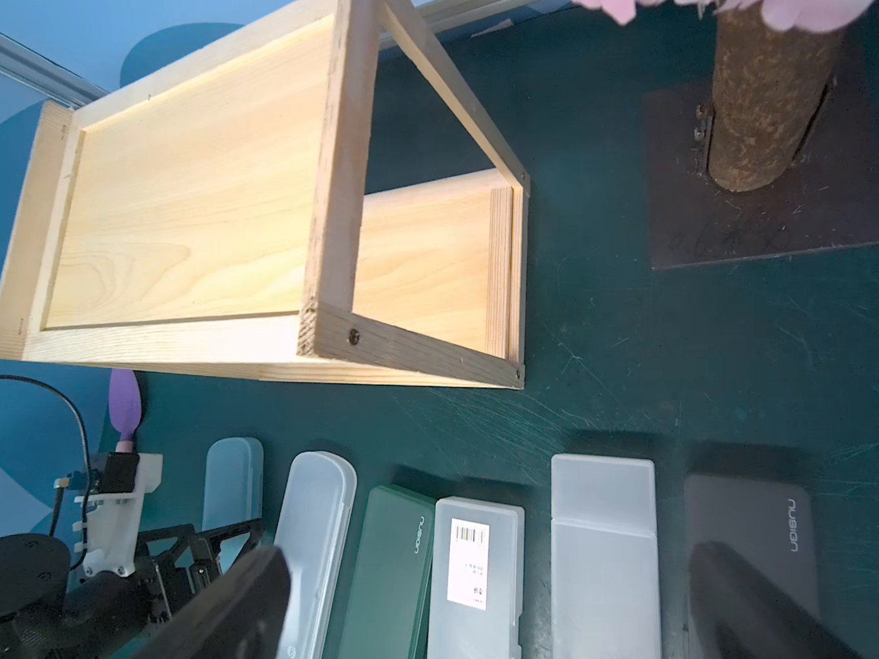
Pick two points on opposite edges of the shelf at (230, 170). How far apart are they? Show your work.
True size ≈ 37.8 cm
Endpoints: (29, 164), (530, 180)
Size in pixels = √((530 − 29)² + (180 − 164)²) = 501 px
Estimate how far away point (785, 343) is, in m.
0.291
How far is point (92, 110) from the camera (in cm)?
31.5
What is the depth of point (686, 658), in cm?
28.5
